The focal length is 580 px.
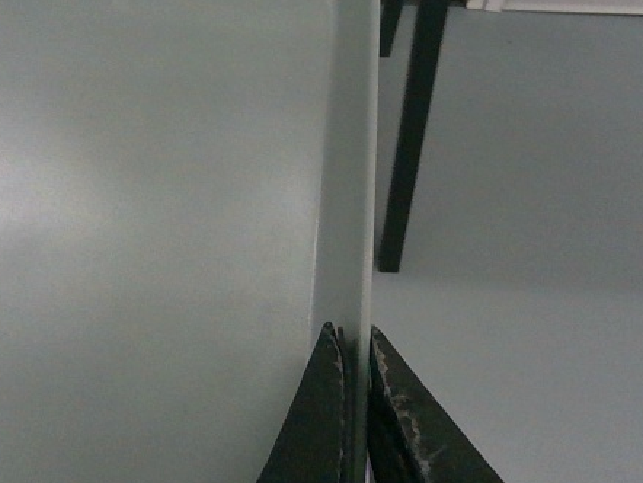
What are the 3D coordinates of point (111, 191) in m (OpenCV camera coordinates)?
(-0.043, -0.010, 0.116)

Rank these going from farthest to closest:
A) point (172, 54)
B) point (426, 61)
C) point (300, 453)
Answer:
point (426, 61), point (172, 54), point (300, 453)

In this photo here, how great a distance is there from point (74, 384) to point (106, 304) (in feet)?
0.050

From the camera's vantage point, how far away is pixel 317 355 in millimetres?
88

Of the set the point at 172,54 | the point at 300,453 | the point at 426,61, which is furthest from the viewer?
the point at 426,61

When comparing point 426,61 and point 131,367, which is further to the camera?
point 426,61

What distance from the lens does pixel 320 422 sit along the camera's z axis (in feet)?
0.246

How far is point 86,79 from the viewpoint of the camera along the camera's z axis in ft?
0.413

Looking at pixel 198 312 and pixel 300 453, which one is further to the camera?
pixel 198 312

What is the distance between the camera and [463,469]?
2.74 inches

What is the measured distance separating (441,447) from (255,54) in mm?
96

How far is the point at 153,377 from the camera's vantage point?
104mm

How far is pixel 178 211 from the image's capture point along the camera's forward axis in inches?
4.57

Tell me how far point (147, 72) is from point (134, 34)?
0.012m

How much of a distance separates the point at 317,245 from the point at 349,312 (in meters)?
0.027

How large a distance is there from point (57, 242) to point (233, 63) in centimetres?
5.6

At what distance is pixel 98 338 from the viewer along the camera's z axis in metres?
0.106

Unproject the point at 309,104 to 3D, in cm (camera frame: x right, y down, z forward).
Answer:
(-0.3, -3.1, 12.8)

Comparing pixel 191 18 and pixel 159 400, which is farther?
pixel 191 18

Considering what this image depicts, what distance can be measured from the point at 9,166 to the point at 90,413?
5.4cm

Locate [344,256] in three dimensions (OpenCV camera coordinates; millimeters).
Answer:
(4, 3, 104)

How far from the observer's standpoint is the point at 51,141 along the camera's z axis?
119 millimetres

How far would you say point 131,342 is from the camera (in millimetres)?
106
